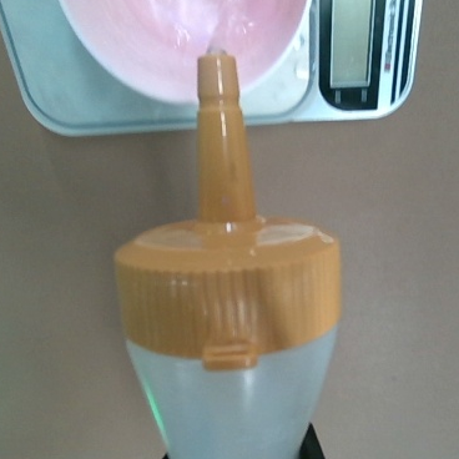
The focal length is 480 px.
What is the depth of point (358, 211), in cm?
32.2
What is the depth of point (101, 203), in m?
0.307
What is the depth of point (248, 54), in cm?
19.2
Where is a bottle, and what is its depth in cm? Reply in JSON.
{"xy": [230, 289], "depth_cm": 9.0}
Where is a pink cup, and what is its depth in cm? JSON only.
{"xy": [145, 24], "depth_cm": 18.7}
